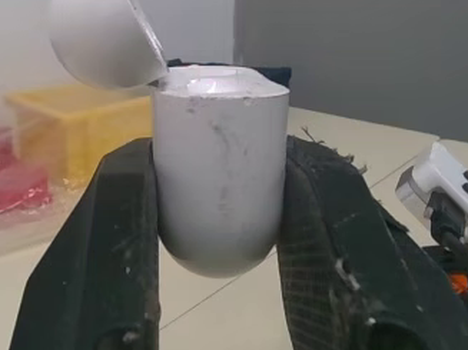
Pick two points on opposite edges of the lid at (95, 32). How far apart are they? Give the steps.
Real size ≈ 1.5 cm
Edge pixels: (55, 54), (140, 8)
Size in pixels = √((140 − 55)² + (54 − 8)²) = 97 px
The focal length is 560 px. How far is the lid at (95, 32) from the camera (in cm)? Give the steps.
Distance = focal length × real size / size in pixels = 560 × 1.5 / 97 = 8.7 cm
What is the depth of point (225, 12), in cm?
96.5
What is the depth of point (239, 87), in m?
0.080
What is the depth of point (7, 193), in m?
0.479
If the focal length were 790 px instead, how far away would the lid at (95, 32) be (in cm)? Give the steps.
Distance = focal length × real size / size in pixels = 790 × 1.5 / 97 = 12.2 cm
